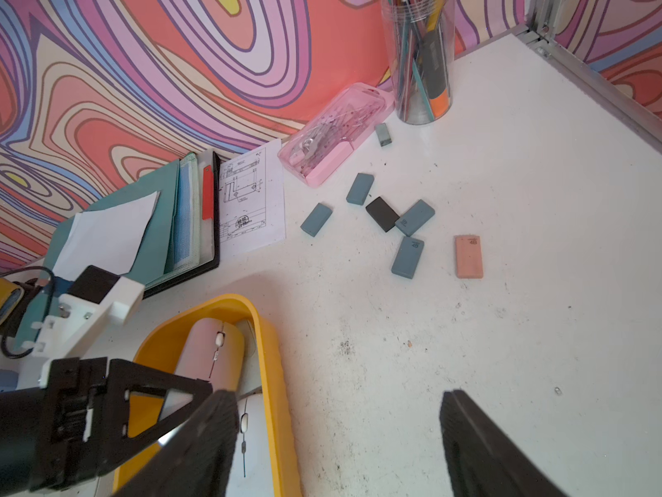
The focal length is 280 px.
the pink case measured length	0.201m
